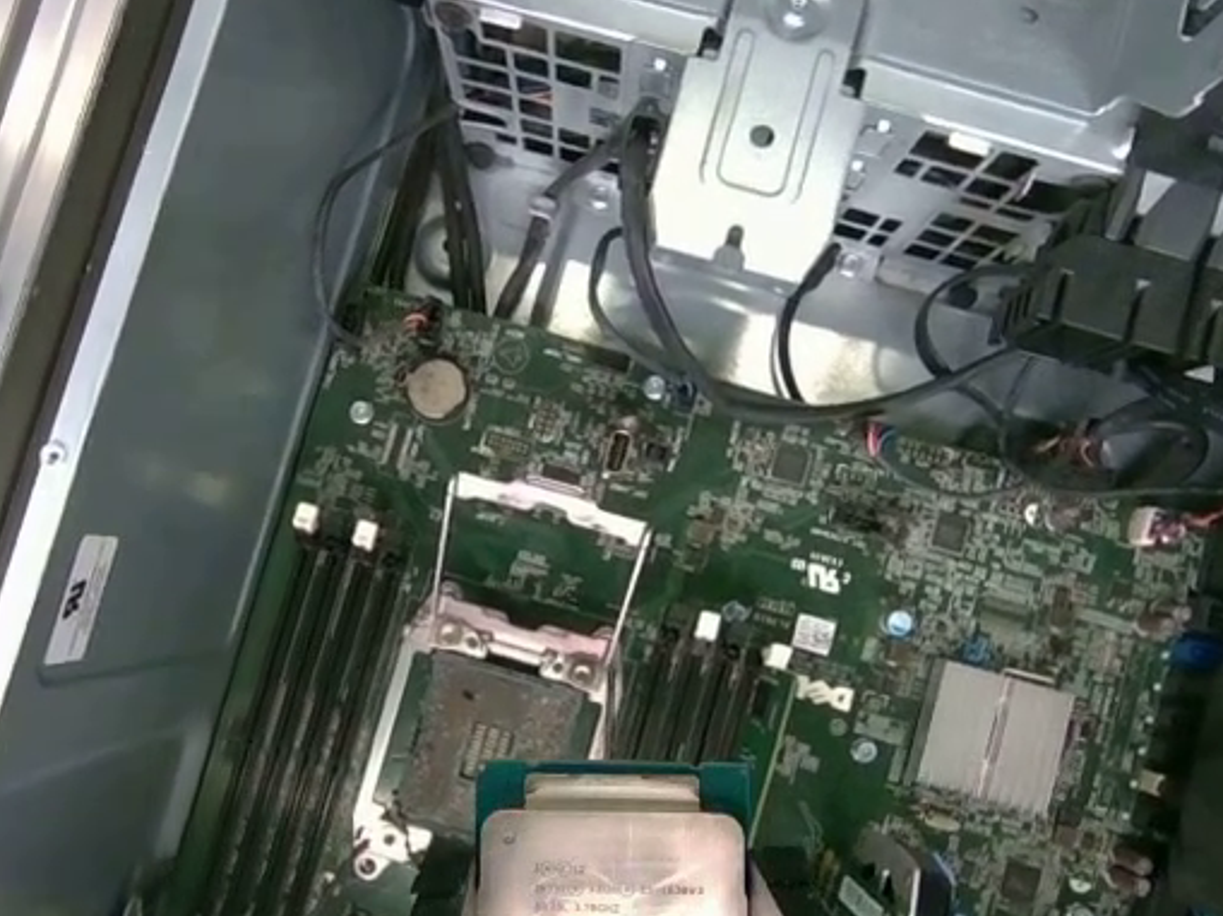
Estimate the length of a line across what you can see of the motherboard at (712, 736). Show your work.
True size ≈ 30.7 cm
Edges: (256, 607), (1150, 861)
Size in pixels = sqrt((1150 - 256)^2 + (861 - 607)^2) = 929 px
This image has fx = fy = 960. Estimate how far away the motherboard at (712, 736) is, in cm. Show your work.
Distance = focal length * true size / size in pixels = 960 * 30.7 / 929 = 31.7 cm
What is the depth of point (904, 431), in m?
0.326
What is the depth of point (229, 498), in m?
0.286
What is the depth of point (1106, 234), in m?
0.250
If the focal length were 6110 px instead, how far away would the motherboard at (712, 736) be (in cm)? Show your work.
Distance = focal length * true size / size in pixels = 6110 * 30.7 / 929 = 201.9 cm
